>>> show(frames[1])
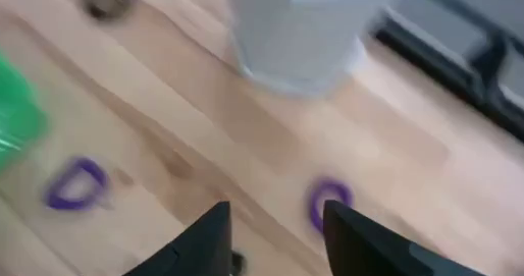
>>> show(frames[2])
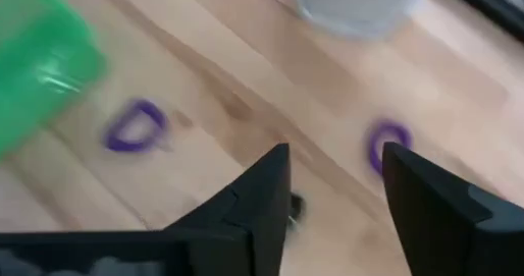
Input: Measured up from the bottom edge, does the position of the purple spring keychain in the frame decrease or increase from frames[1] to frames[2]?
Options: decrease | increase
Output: increase
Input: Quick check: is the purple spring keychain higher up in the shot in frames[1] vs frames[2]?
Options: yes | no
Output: no
